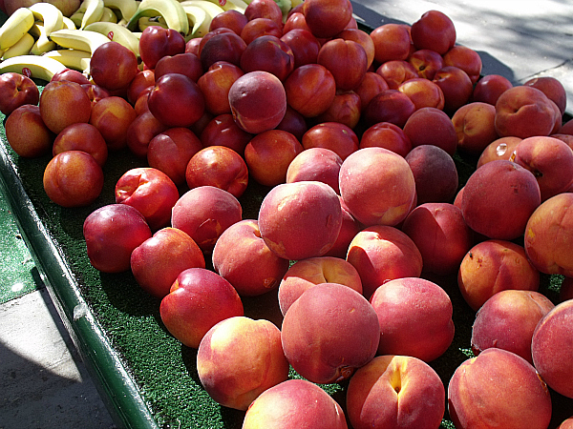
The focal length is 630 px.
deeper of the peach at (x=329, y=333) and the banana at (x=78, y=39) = banana
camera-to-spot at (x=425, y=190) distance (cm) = 71.0
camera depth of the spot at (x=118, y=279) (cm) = 67.3
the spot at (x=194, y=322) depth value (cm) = 58.6
